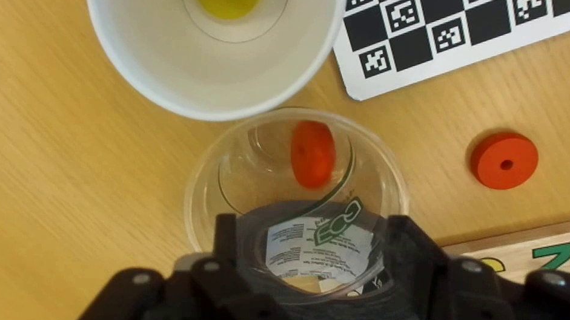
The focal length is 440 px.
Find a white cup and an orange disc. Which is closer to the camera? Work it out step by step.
White cup: pixel (218, 68), depth ≈ 21.8 cm
Orange disc: pixel (506, 157), depth ≈ 27.4 cm
Comparison: 21.8 < 27.4
Answer: white cup
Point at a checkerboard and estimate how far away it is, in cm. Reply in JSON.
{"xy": [441, 12], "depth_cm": 24.0}
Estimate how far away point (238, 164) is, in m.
0.300
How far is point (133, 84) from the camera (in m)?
0.171
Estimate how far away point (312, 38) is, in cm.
17.3
